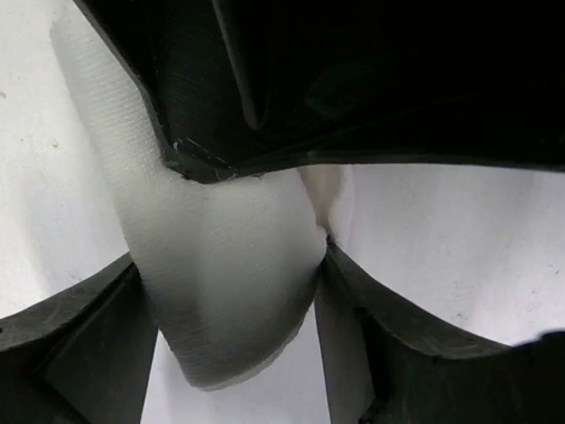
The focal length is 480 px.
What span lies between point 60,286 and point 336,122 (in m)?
0.12

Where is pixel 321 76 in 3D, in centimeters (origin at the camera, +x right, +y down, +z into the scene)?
(0.6, -1.9, 6.8)

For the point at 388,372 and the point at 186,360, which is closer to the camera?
the point at 388,372

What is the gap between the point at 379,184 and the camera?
0.14 m

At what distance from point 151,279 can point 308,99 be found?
6.6 centimetres

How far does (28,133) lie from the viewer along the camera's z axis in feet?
0.43

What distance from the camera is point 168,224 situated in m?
0.11

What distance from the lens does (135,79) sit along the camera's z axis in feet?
0.28

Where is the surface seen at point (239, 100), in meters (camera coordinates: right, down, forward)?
(-0.007, -0.019, 0.081)

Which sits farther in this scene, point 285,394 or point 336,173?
point 285,394

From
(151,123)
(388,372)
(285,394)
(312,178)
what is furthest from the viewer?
(285,394)

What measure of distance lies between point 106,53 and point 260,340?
8.1 centimetres

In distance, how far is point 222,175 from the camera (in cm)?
10.3

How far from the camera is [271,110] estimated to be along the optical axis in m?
0.08

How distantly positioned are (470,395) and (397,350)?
0.02 m

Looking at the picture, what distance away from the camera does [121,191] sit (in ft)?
0.38

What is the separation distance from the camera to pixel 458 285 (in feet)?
0.53

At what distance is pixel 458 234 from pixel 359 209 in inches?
1.30

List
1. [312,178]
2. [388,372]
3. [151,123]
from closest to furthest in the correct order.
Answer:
1. [388,372]
2. [151,123]
3. [312,178]

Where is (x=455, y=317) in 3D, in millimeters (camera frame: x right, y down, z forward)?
(59, 36, 167)

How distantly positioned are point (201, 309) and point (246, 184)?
33mm

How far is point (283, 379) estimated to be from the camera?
179mm
